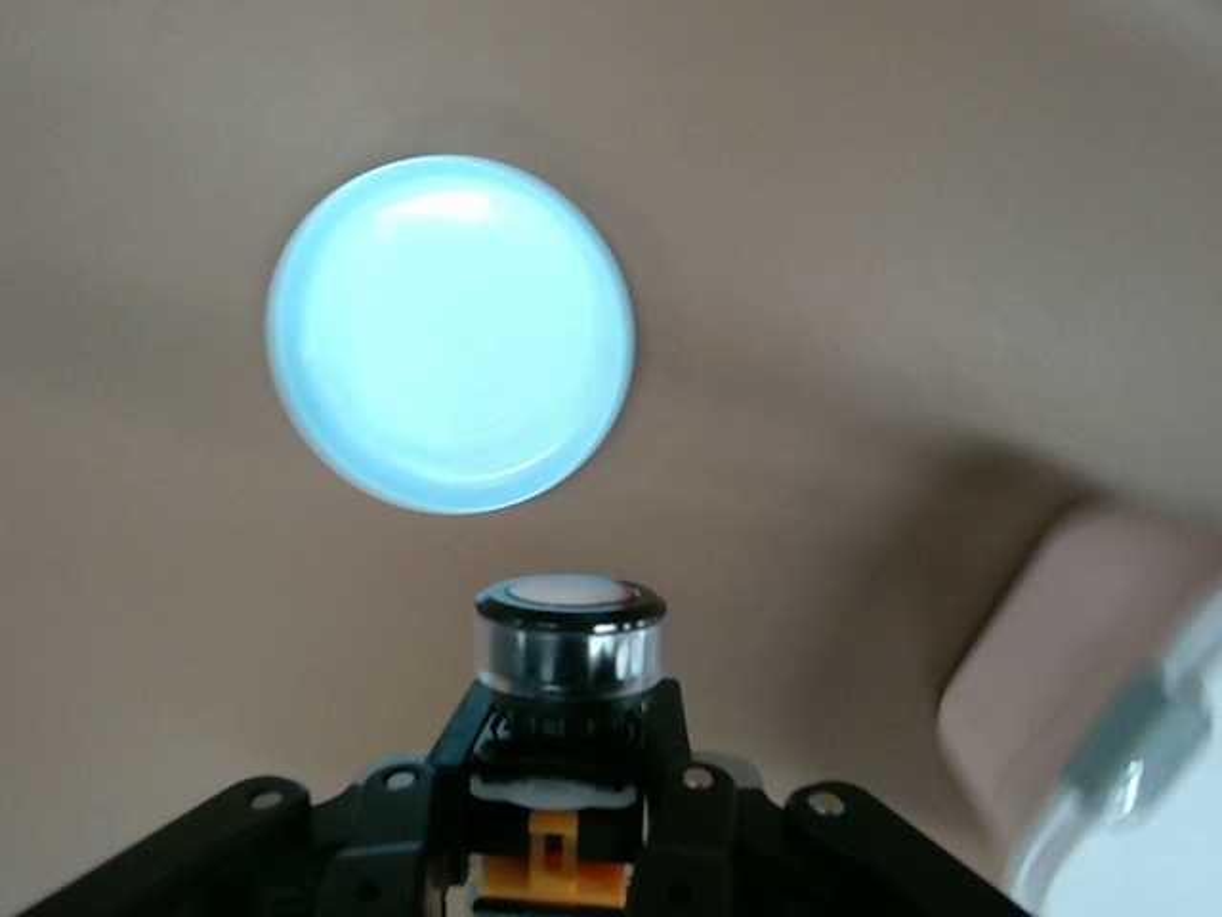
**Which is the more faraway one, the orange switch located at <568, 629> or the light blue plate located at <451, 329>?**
The light blue plate.

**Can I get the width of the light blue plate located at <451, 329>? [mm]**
~190 millimetres.

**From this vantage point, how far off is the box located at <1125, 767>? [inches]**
~12.2 inches.

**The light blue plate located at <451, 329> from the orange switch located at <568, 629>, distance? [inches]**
~11.7 inches.

